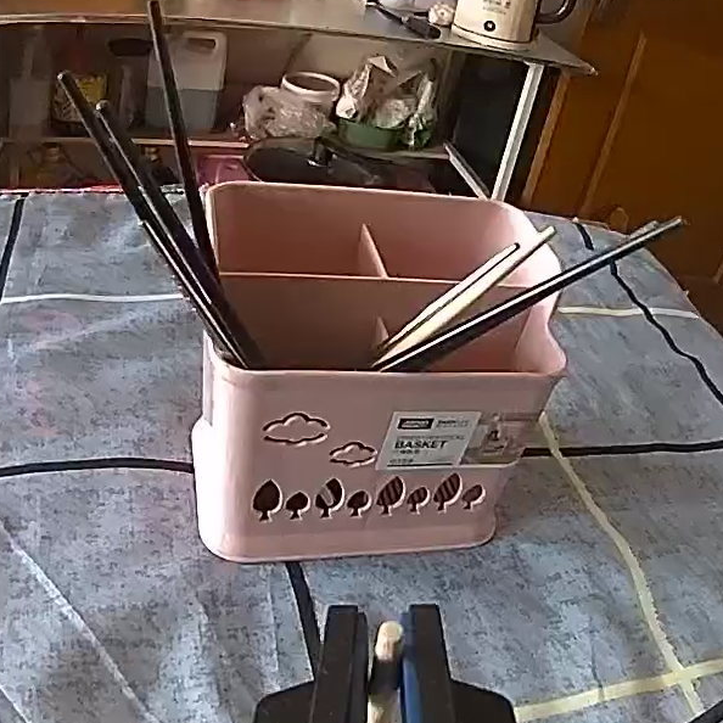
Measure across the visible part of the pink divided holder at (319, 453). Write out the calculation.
Actual size ~ 17.1 cm
Edge pixels: (370, 553), (388, 191)
Apparent size = sqrt((388 - 370)**2 + (553 - 191)**2) = 362 px
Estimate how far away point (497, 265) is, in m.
0.269
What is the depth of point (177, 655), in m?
0.291
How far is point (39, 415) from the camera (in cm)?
36.7
